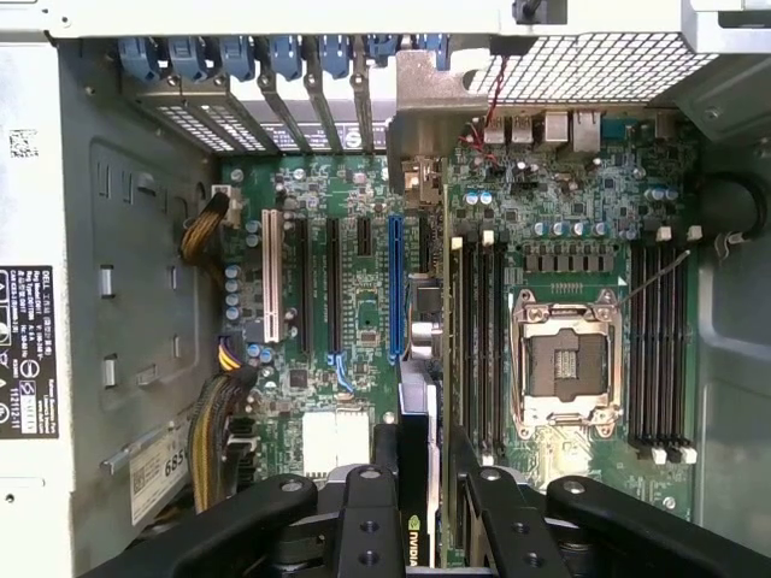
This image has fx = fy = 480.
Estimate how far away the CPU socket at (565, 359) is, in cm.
32.5
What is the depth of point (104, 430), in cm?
19.8
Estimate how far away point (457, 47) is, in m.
0.192
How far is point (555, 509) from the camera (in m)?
0.103
